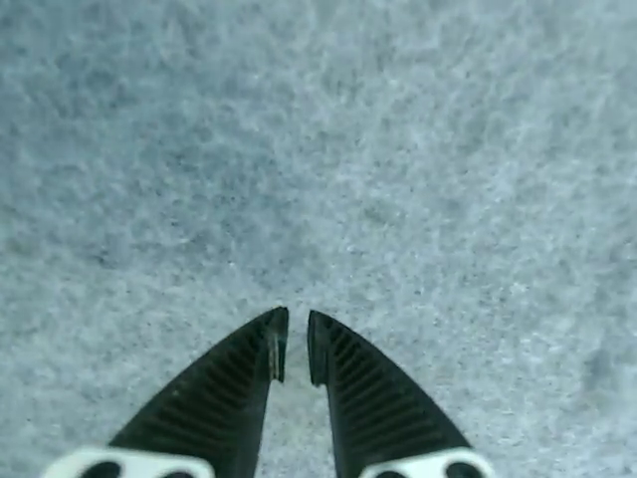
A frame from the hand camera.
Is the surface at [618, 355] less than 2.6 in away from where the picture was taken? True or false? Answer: false
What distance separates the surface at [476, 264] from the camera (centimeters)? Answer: 13.0 cm
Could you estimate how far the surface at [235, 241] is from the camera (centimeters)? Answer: 12.9 cm
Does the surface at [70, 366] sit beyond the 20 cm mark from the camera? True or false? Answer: false
